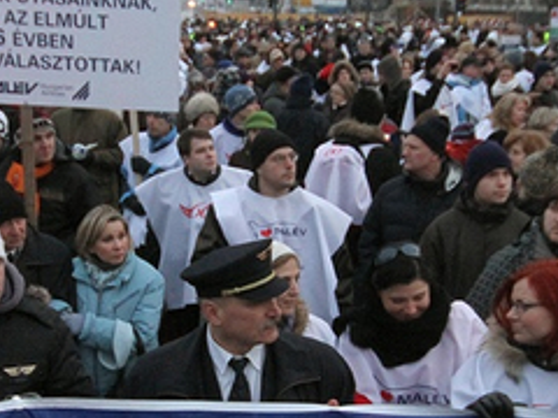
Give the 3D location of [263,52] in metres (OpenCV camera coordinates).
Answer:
(-0.37, -3.51, 20.34)

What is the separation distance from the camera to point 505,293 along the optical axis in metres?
3.01

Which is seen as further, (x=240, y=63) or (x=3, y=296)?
(x=240, y=63)

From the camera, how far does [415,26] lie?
35.0 meters

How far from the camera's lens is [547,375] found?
9.54 feet

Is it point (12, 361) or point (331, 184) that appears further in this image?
point (331, 184)

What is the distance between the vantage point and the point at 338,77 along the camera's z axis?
1102cm

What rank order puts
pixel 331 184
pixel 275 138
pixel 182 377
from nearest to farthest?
pixel 182 377 < pixel 275 138 < pixel 331 184

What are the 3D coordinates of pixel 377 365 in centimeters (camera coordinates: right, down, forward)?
(40, 64, 355)

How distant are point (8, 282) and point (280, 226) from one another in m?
2.25

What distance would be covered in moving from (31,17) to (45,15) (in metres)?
0.07

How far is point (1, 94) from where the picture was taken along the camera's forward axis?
428cm

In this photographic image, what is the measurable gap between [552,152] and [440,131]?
667mm

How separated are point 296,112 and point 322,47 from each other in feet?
42.9

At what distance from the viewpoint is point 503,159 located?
4653 mm

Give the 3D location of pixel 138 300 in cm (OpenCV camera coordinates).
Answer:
(-68, 45, 417)

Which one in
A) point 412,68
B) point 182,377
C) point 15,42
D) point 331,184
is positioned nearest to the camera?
point 182,377

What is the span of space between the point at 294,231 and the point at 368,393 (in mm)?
1764

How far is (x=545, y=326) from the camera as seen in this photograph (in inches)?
112

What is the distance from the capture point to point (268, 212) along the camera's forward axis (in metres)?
5.12

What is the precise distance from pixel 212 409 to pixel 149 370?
2.17 feet

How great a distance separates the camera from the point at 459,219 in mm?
4776

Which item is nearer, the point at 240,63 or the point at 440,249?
the point at 440,249
